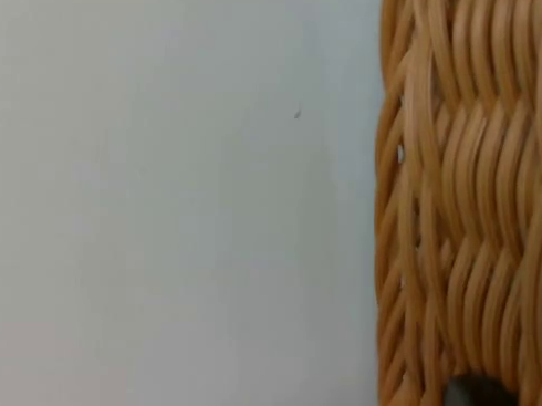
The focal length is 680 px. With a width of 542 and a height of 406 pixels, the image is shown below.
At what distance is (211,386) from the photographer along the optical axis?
230 millimetres

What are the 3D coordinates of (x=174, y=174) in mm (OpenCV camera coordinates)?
(-32, -9, 224)

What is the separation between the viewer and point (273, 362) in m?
0.24

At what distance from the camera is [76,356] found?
0.21 meters

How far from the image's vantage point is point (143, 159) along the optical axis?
0.716 ft

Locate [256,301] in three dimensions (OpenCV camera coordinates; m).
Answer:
(-0.005, 0.034, 0.236)

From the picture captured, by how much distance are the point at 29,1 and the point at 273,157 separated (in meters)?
0.09

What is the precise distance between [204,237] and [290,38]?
75mm

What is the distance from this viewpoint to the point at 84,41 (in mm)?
207

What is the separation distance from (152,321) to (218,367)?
0.095ft

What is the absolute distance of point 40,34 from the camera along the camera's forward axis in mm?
200

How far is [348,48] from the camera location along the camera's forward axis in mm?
248

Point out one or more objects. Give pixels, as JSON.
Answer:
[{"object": "basket", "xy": [489, 206]}]

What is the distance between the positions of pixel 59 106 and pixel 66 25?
24 millimetres

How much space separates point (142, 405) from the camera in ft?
0.72
